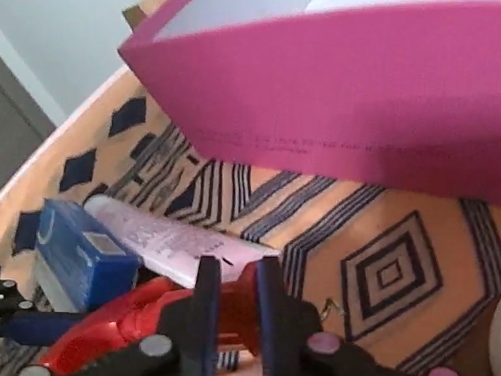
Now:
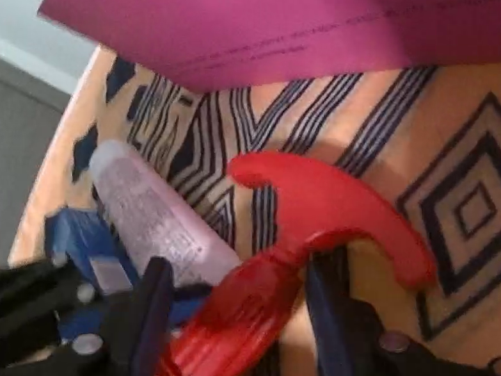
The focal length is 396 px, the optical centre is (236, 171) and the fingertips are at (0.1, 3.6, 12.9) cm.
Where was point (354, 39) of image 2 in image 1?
[339, 157]
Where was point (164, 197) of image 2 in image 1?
[162, 225]
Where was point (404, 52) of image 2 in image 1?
[369, 174]
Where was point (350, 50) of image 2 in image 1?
[334, 163]
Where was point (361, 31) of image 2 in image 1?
[346, 154]
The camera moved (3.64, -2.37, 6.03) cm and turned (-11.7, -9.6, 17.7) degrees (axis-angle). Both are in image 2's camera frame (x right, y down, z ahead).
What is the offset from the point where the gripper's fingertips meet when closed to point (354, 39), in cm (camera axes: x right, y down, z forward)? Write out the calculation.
Match in image 1: (339, 157)
Lens distortion: too large to triangulate
Depth ≈ 12.1 cm
Right of the camera ≈ 3.9 cm
Down from the camera ≈ -4.3 cm
Offset = (right, down, depth) - fingertips = (3.9, -4.3, 12.1) - (0.1, 3.6, 12.9) = (3.8, -7.9, -0.8) cm
Between the fingers? no
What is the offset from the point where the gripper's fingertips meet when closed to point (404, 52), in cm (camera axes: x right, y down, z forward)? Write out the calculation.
Match in image 1: (369, 174)
Lens distortion: too large to triangulate
Depth ≈ 11.8 cm
Right of the camera ≈ 5.5 cm
Down from the camera ≈ -3.9 cm
Offset = (right, down, depth) - fingertips = (5.5, -3.9, 11.8) - (0.1, 3.6, 12.9) = (5.4, -7.5, -1.1) cm
Between the fingers? no
